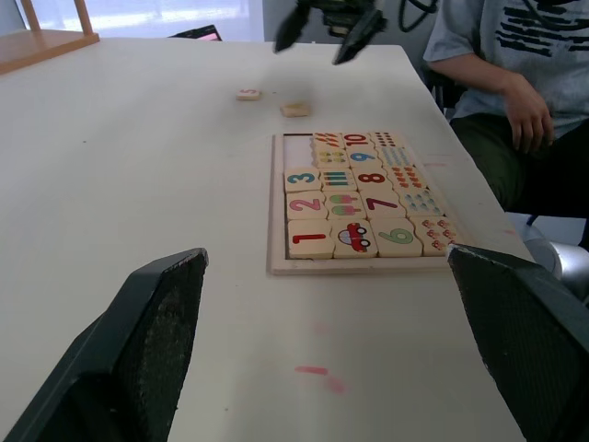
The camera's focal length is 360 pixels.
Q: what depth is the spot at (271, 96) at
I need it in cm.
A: 45.9 centimeters.
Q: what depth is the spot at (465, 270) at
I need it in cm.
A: 9.3 centimeters.
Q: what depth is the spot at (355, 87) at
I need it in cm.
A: 49.1 centimeters.
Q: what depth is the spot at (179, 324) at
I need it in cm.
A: 7.9 centimeters.
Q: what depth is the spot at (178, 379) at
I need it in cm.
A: 7.8 centimeters.
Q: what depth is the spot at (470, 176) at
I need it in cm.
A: 30.8 centimeters.
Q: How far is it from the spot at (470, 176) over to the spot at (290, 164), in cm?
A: 15.6 centimeters.
